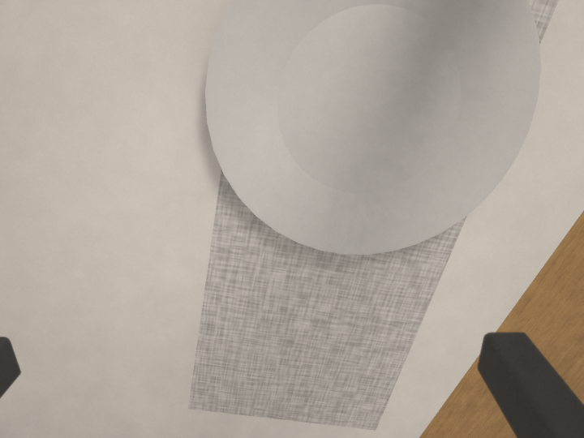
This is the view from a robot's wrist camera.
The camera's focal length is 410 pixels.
[request] Does the camera see the spot at (226, 347) from a shorter distance than the spot at (340, 143)?
Options: No | Yes
[reply] No
[request] Is the spot at (298, 27) more in the foreground than the spot at (334, 266)?
Options: No | Yes
[reply] Yes
[request] If you measured straight from the spot at (129, 37) to the plate at (370, 113) with a ruler, what would you get?
Options: 9.1 cm | 19.5 cm
[reply] 19.5 cm
[request] Please verify whether the lens is less than 10 cm from the plate at (370, 113).
Options: No | Yes
[reply] No
[request] How far does the camera sit from the spot at (358, 80)?
Options: 32.1 cm | 86.5 cm | 19.6 cm | 52.7 cm
[reply] 32.1 cm
